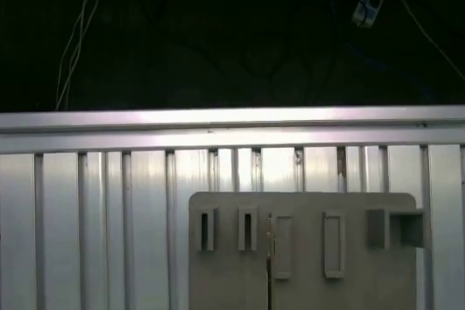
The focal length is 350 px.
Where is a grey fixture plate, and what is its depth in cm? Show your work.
Location: (344, 264)
Edges: (189, 278), (415, 278)
Apparent size = 415 - 189 = 226 px
True size ≈ 20.6 cm
Distance = focal length × true size / apparent size = 350 × 20.6 / 226 = 31.9 cm
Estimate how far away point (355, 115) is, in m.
0.324
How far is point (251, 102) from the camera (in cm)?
114.3
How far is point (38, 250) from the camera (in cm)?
31.4
